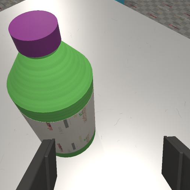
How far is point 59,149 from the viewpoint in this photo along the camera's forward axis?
7.97 inches

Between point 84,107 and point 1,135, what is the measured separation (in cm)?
14.6

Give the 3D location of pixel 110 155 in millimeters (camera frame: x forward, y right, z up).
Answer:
(227, 18, -71)

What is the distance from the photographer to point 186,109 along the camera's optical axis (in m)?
0.260

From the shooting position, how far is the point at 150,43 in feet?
1.099

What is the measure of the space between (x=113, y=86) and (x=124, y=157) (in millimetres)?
103

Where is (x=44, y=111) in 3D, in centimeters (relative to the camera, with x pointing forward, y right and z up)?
(13.6, -3.6, -1.1)

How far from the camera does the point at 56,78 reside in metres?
0.130

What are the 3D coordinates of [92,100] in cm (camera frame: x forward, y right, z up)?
(17.3, -0.2, -0.5)

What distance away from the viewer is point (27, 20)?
0.120m

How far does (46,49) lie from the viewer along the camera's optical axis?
0.385 ft

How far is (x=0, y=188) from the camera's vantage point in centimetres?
20.9

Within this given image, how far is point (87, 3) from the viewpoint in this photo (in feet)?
1.345

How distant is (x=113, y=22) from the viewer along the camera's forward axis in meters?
0.371
